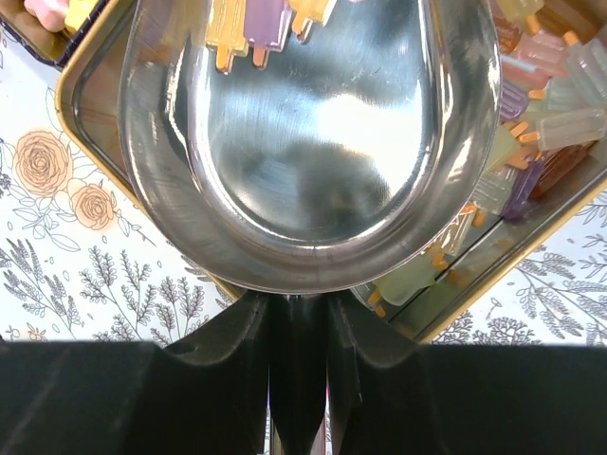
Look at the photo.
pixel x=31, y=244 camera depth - 23.0 cm.
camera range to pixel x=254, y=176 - 11.0 cm.
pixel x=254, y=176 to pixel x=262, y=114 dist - 1.8 cm.
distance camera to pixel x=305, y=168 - 10.9 cm.
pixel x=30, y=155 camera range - 22.1 cm.
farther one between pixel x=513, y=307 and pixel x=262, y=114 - Pixel x=513, y=307.
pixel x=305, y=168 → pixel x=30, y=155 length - 20.1 cm.
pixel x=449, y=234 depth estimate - 17.4 cm.
